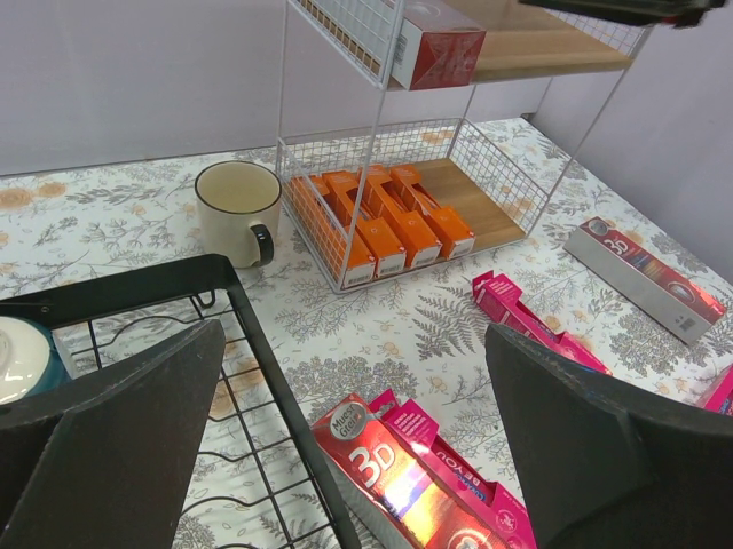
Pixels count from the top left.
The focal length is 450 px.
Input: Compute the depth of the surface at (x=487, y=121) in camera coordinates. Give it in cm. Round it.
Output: 87 cm or so.
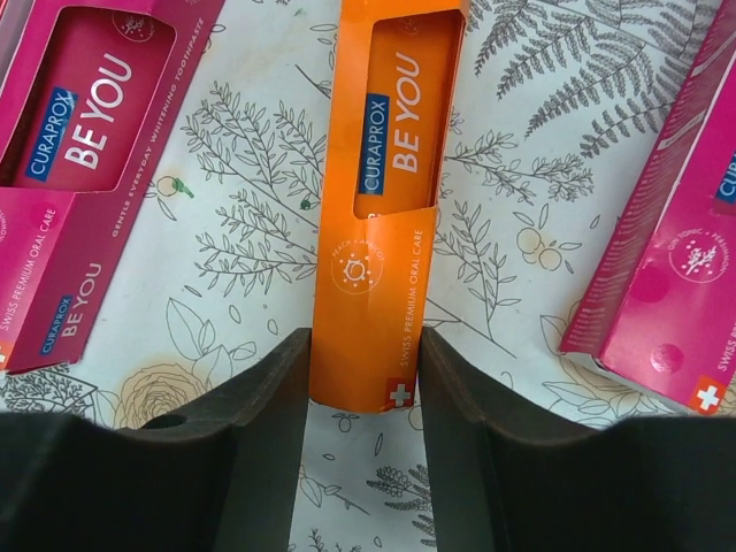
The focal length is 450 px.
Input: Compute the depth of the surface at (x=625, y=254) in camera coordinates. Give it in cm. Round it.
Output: 15 cm or so.
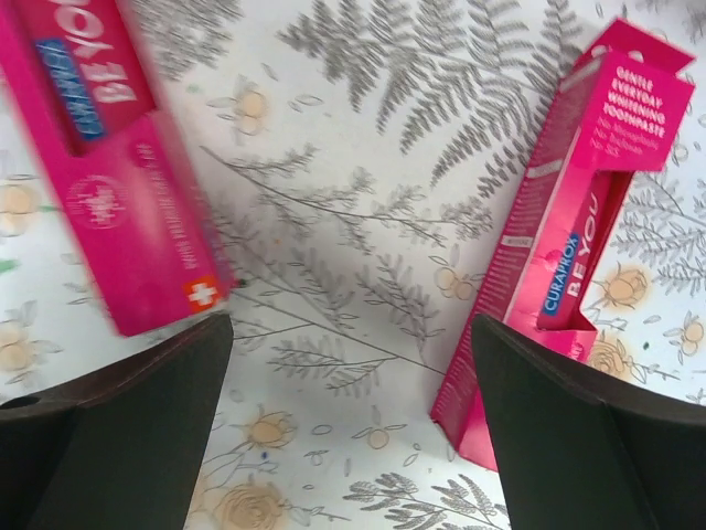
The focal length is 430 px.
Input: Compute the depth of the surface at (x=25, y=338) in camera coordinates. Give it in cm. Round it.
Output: 17 cm or so.
